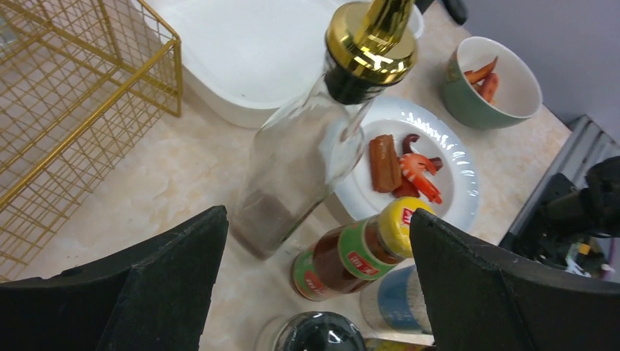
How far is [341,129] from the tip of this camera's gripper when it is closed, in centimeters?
4.3

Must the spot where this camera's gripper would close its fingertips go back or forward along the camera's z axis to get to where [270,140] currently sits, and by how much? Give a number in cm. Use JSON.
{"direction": "forward", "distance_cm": 3.0}

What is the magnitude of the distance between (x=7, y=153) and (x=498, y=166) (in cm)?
61.3

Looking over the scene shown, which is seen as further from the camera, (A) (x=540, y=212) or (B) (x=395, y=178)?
(A) (x=540, y=212)

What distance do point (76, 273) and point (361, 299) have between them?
0.305 meters

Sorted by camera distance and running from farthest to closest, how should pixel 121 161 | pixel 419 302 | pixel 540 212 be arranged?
pixel 540 212 > pixel 121 161 > pixel 419 302

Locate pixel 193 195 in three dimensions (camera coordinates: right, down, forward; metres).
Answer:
(-0.128, 0.021, 0.331)

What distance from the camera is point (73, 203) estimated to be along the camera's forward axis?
0.293 metres

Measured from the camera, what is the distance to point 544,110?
603mm

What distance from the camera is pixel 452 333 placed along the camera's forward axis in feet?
0.335

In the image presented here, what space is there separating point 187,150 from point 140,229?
0.097 meters

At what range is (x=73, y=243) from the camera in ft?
0.917

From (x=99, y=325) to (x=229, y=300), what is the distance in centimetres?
25.4

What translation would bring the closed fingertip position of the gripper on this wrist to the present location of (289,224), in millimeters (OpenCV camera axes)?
(-18, 16, 82)

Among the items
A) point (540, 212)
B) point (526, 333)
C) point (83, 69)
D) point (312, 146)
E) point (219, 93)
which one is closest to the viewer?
point (526, 333)

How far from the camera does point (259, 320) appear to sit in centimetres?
30.0

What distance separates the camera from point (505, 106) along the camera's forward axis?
0.520m

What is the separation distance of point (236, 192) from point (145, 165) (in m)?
0.098

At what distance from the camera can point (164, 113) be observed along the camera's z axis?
36.0cm

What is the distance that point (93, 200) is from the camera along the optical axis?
299 mm

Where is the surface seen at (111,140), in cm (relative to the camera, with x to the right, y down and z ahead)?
(-21.4, -3.7, 32.9)

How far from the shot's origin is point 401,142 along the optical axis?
0.431 meters

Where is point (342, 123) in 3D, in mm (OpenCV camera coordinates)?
(13, -24, 146)

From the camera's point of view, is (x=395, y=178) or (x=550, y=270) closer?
(x=550, y=270)

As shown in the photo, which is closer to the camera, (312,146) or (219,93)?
(312,146)

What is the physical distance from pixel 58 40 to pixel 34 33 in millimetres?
20

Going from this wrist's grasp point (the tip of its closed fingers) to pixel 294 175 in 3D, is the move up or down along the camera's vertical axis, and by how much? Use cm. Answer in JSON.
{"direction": "up", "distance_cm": 2.0}
